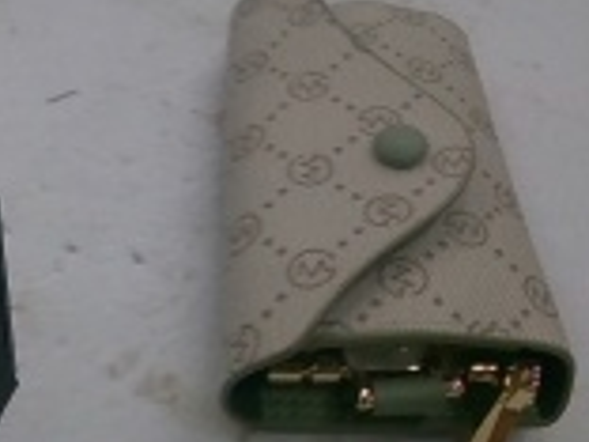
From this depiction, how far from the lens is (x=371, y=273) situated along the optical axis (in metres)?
0.146

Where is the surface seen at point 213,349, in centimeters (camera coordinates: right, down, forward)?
(-1.6, 2.6, 16.3)

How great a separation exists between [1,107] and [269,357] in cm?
10.7

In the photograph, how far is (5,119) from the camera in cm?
19.7

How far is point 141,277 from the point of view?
172 mm

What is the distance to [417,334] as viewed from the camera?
0.139 metres

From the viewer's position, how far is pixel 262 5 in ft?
0.659

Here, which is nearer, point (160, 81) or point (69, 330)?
point (69, 330)

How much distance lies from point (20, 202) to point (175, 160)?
38mm

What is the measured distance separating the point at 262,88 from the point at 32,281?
0.210 ft

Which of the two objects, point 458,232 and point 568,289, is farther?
point 568,289

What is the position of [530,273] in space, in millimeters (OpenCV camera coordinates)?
(44, 10, 156)

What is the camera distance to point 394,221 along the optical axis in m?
0.149

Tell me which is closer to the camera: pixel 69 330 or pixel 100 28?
pixel 69 330

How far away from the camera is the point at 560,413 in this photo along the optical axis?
15.2 cm

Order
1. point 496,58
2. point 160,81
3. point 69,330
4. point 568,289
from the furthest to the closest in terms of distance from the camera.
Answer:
point 496,58 > point 160,81 > point 568,289 > point 69,330

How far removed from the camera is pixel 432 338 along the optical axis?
140 mm

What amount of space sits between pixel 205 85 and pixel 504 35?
0.307 feet

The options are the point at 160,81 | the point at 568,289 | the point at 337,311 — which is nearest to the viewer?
the point at 337,311

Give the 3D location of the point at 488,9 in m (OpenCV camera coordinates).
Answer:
(0.059, -0.065, 0.257)

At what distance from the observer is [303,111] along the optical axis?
0.171 meters

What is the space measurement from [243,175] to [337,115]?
0.023m

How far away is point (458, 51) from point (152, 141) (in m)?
0.079
